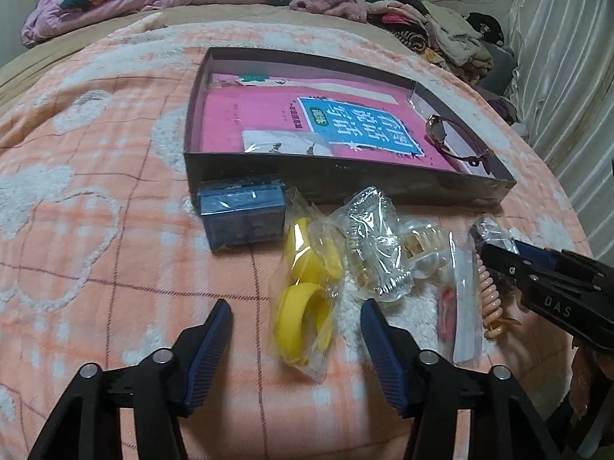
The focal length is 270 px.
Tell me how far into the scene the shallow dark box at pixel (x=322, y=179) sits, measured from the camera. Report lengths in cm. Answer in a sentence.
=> I'd estimate 15.0 cm.
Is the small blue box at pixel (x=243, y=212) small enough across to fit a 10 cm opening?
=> Yes.
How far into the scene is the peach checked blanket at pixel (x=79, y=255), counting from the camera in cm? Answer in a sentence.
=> That's 11.4 cm.
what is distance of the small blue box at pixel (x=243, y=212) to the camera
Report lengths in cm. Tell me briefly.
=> Roughly 12.3 cm.
